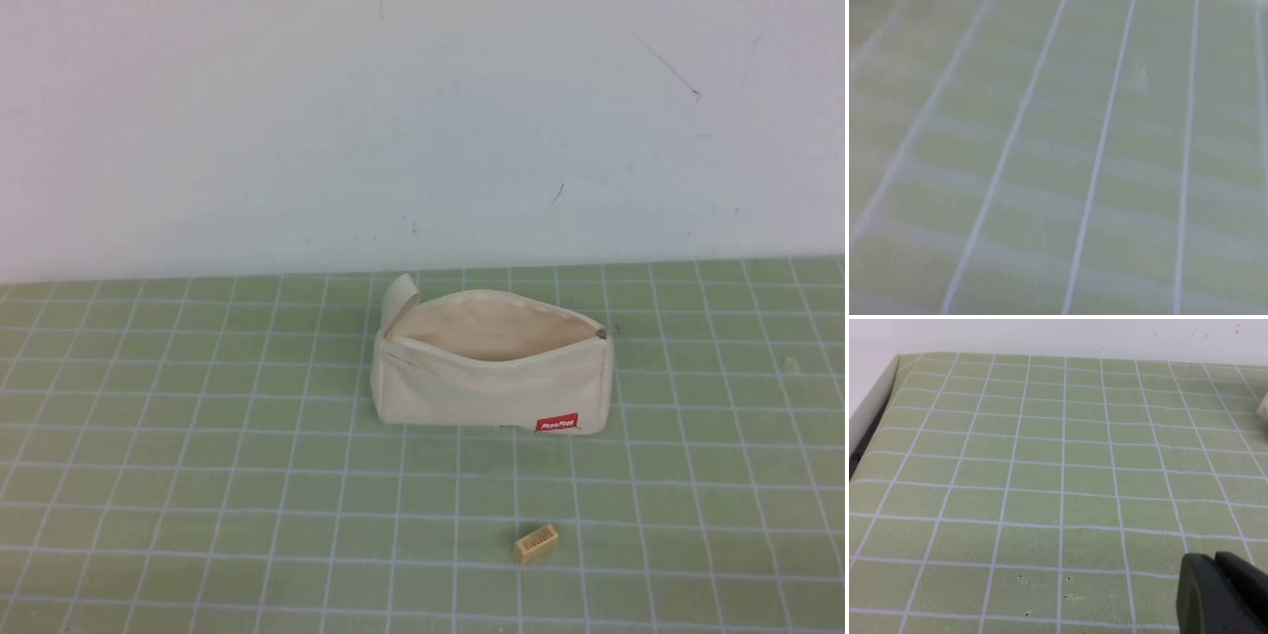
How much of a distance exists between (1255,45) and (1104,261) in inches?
10.18

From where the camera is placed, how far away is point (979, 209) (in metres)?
0.354

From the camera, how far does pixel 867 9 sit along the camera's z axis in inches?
18.37

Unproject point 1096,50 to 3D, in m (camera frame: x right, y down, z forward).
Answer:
(0.026, -0.072, 0.480)

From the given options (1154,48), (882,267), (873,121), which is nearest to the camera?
(882,267)

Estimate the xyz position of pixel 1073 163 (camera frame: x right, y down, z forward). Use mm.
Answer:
(8, 3, 391)

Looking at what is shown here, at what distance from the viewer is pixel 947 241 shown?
0.335 meters

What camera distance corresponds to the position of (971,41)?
0.462 meters

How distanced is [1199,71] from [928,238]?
23.8 cm

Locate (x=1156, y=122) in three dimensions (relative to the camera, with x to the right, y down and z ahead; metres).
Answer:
(0.060, -0.022, 0.433)

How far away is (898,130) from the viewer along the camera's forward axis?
387 mm

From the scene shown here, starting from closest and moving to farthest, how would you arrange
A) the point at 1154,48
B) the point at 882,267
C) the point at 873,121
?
the point at 882,267 → the point at 873,121 → the point at 1154,48

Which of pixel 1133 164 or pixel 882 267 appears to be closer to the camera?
pixel 882 267

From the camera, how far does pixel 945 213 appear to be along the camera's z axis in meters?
0.348

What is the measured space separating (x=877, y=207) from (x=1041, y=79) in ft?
0.473

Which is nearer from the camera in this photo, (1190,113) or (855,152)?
(855,152)

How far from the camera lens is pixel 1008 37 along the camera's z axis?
474 mm

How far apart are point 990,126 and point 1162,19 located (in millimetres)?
192

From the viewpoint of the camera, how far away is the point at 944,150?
381mm

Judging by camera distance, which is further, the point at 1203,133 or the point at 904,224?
the point at 1203,133

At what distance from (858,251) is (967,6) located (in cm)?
22.4

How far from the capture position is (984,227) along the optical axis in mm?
345

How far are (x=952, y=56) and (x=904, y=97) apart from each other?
2.04 inches
